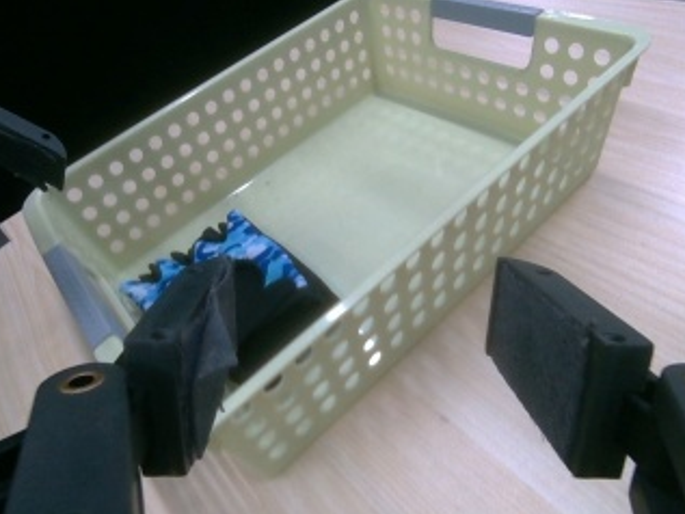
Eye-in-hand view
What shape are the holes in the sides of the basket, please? Round
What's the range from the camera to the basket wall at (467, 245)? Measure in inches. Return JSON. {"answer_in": 8.8}
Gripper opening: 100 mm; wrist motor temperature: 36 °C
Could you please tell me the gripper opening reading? The gripper opening reading is 100 mm.
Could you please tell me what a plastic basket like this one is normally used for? Storing or carrying items
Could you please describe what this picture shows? A pale green plastic basket with a black and blue patterned fabric item inside sits on a light wood-grain surface, with black gripper fingers in the foreground.
